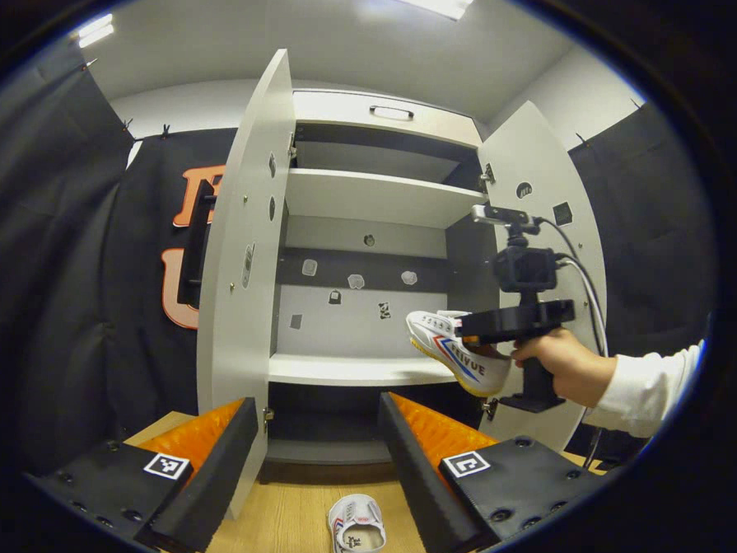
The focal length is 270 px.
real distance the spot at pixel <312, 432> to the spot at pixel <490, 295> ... 56.3 cm
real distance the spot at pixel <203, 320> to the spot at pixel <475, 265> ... 68.0 cm
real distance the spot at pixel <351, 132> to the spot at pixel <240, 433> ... 73.0 cm
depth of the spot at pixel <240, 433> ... 10.4 cm
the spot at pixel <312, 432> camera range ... 50.7 cm
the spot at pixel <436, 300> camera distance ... 85.5 cm
